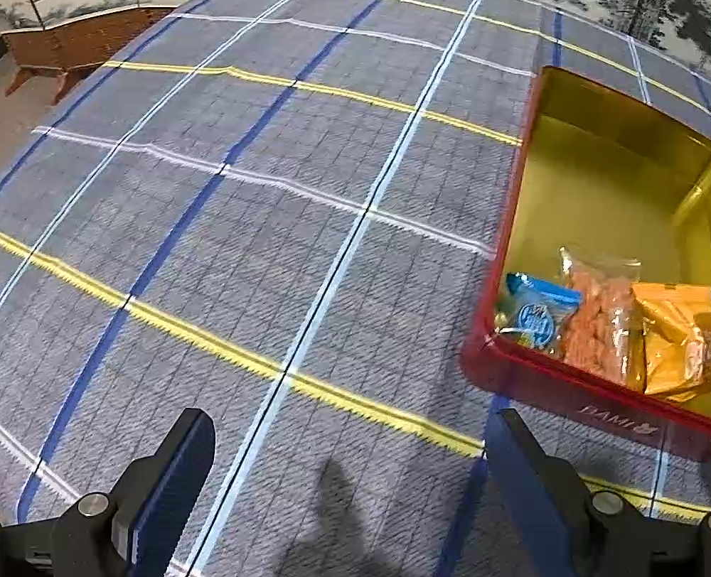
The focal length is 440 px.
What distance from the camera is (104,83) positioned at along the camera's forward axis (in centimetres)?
34.5

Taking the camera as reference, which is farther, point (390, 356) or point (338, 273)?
point (338, 273)

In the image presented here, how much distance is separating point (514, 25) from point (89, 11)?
5.054 feet

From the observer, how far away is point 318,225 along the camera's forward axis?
25.3 cm

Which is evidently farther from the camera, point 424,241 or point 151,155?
point 151,155

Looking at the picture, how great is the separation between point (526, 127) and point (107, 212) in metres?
0.271

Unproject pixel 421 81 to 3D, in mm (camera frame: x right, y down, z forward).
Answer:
(55, -171, 330)

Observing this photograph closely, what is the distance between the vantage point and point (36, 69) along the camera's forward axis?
1.467 meters

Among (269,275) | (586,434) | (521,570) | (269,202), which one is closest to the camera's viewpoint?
(521,570)

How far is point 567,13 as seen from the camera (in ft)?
1.449

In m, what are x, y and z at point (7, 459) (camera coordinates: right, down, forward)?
(-0.196, 0.095, 0.174)

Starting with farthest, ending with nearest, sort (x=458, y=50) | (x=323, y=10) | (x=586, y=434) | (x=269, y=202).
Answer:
(x=323, y=10) > (x=458, y=50) > (x=269, y=202) > (x=586, y=434)

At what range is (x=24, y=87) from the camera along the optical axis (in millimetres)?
1497

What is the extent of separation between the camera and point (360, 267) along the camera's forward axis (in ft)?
0.781

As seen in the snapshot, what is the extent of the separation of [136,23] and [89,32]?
0.794 feet

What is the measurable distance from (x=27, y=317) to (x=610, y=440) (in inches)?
13.58

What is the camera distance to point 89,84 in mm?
347

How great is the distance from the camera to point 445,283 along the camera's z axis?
233mm

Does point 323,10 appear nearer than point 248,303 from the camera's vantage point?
No

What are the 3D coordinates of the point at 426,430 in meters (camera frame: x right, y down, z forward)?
(0.033, 0.065, 0.192)

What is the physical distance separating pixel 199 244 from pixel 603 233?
0.256 meters

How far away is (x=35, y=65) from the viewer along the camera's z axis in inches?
55.75

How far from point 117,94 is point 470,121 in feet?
1.019
